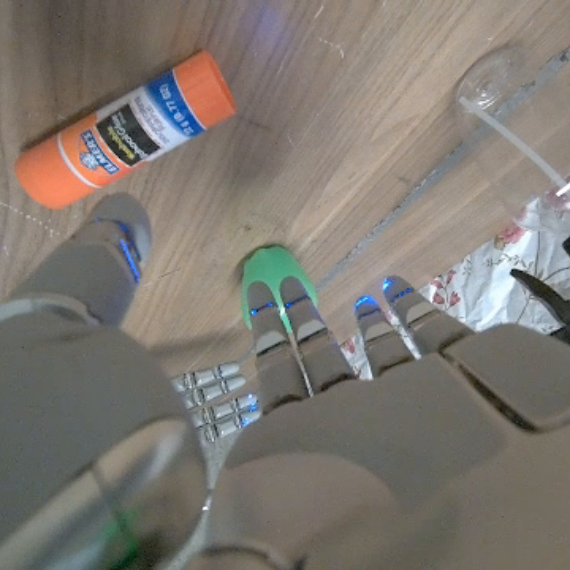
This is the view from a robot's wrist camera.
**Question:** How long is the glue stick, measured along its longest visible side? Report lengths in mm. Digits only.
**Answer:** 109

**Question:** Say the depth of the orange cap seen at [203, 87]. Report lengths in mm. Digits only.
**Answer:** 158

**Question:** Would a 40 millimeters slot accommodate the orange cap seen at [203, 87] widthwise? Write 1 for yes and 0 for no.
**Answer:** 1

